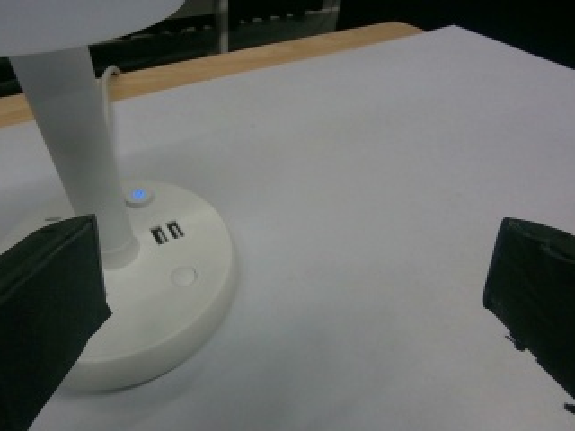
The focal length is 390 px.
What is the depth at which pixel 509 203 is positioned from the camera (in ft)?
0.958

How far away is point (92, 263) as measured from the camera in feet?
0.266

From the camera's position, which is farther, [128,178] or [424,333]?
[128,178]

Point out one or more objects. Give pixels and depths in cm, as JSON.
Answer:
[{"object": "small blue-lit button", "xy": [139, 194], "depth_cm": 21.2}]

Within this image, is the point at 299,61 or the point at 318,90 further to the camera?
the point at 299,61

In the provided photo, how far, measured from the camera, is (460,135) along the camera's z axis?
0.358m

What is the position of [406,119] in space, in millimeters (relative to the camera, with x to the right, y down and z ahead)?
(109, -89, 368)

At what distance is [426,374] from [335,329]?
0.047 m

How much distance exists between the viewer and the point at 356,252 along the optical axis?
0.243m

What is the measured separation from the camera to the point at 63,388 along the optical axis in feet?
0.537

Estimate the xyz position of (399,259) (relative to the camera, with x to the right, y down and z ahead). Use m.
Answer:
(0.067, 0.027, 0.242)

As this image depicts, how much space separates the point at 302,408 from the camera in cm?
17.2

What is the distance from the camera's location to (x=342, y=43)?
52.1cm

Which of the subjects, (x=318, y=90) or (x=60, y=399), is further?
(x=318, y=90)

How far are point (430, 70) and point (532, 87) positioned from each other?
0.110 m

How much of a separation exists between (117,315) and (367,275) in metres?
0.137

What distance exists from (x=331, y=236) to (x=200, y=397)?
12.5cm

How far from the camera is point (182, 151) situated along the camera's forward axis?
11.76 inches
